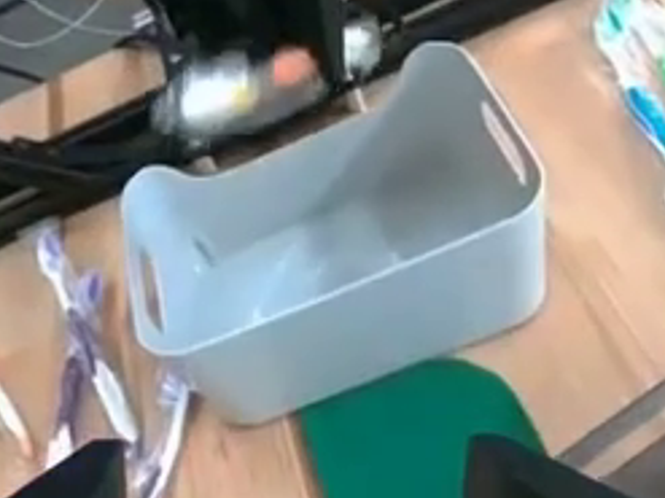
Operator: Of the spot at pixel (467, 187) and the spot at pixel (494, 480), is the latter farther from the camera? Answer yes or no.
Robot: no
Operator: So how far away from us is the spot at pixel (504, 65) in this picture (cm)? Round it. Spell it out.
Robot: fifty-eight centimetres
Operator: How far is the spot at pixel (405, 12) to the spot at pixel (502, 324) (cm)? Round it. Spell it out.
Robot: twenty-eight centimetres
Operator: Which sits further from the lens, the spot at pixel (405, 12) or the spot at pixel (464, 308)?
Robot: the spot at pixel (405, 12)
